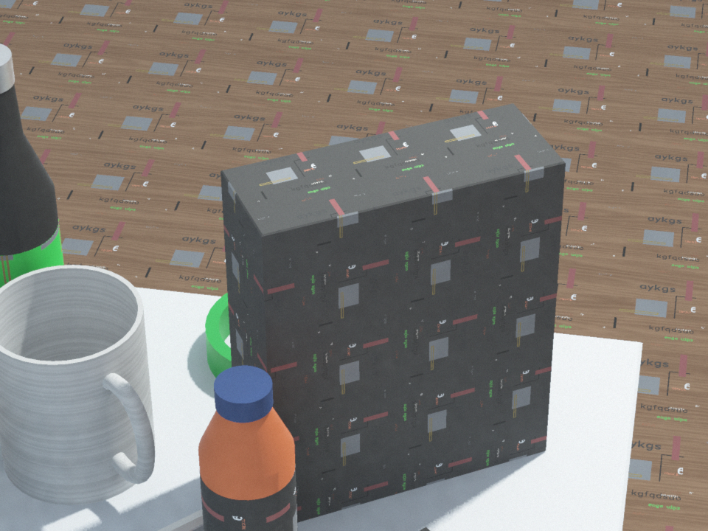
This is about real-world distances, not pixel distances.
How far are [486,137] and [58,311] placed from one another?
0.922 feet

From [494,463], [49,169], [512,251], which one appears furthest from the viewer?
[49,169]

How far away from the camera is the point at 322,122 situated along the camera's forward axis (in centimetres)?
302.4

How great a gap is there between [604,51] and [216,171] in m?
0.679

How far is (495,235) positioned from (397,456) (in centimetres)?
15.2

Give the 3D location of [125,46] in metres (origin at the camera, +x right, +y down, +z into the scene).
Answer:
(-0.364, -0.348, 3.202)

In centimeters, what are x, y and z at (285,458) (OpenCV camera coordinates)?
(-3.5, 10.0, 104.5)

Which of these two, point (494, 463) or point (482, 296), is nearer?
point (482, 296)

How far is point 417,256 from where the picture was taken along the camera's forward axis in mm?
1069

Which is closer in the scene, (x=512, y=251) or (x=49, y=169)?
(x=512, y=251)

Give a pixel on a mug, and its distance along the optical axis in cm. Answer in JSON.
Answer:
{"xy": [78, 403], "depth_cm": 111.8}

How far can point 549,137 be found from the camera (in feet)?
9.797

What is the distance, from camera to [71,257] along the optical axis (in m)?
2.758

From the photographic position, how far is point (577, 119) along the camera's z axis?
3024 mm

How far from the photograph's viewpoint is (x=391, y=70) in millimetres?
3140

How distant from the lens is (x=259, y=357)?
3.556 ft

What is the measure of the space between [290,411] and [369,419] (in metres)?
0.051

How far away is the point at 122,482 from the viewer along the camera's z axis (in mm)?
1167
